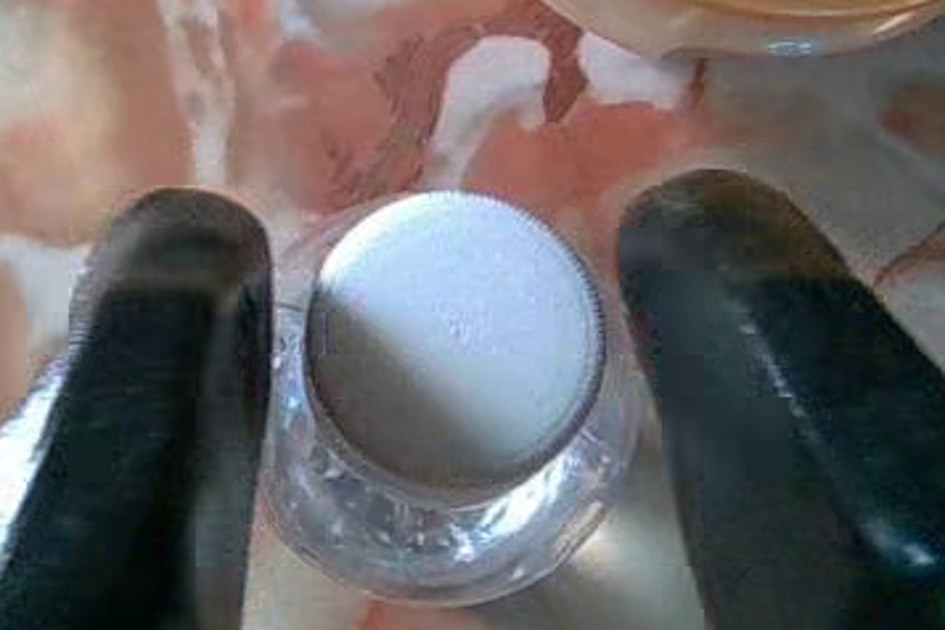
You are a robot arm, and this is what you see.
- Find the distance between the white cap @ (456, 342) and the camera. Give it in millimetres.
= 98
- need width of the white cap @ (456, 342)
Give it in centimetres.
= 2.7
